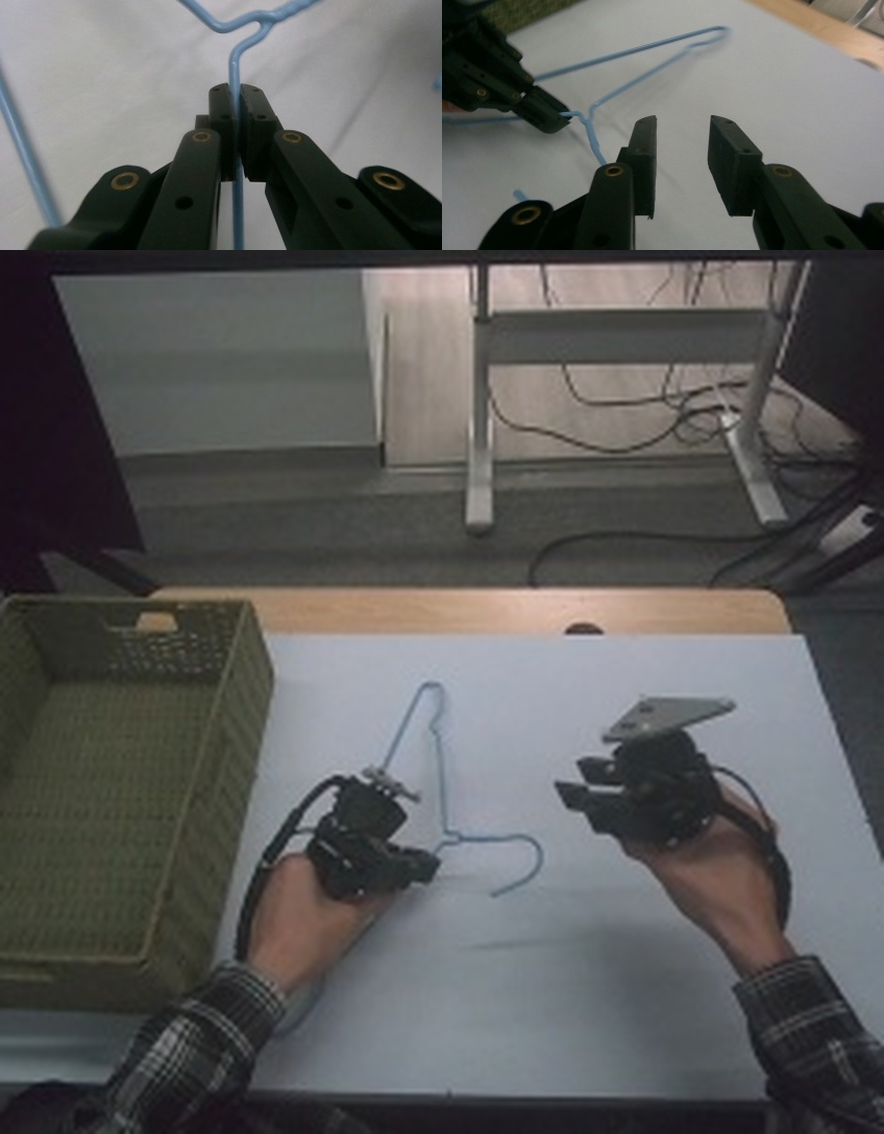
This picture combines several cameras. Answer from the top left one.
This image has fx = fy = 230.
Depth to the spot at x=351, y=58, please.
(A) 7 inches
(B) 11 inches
A
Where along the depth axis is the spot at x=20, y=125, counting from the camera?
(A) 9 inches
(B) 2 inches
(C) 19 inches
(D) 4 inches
D
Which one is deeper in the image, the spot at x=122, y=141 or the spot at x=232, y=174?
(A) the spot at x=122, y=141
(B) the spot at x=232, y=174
A
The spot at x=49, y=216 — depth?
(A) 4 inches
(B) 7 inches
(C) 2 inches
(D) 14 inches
A
